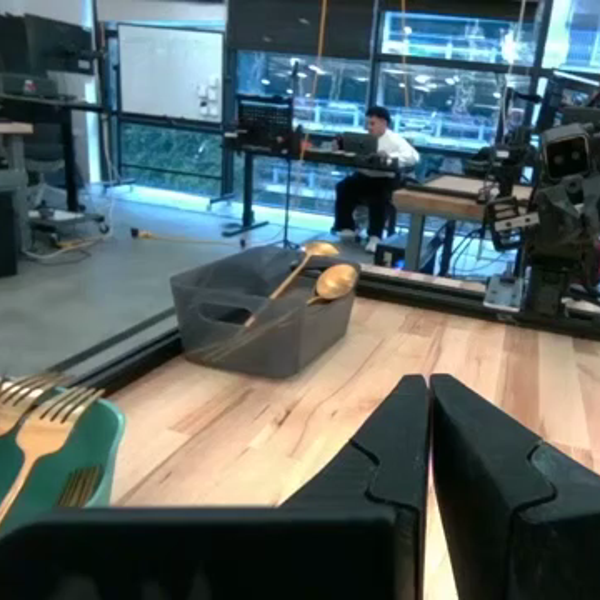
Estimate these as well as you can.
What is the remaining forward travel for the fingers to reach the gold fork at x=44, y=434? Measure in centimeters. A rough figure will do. 14 cm.
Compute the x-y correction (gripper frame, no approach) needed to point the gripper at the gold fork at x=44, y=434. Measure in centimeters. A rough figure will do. 18 cm left and 10 cm down.
